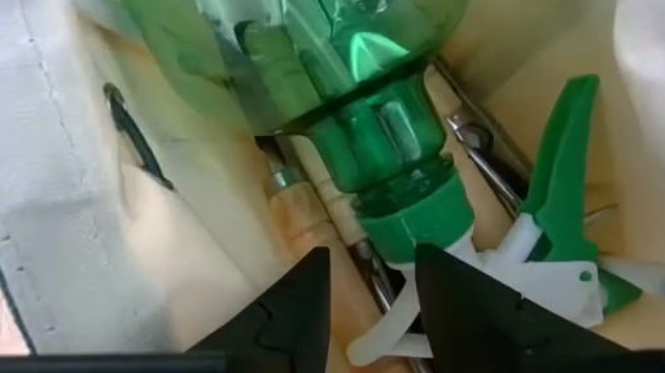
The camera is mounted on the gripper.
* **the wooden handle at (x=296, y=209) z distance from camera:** 114 millimetres
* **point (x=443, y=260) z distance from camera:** 92 millimetres
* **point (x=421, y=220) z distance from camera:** 101 millimetres
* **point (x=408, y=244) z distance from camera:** 103 millimetres
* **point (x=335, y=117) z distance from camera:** 102 millimetres
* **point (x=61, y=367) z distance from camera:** 35 millimetres
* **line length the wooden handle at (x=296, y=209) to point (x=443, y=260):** 42 millimetres
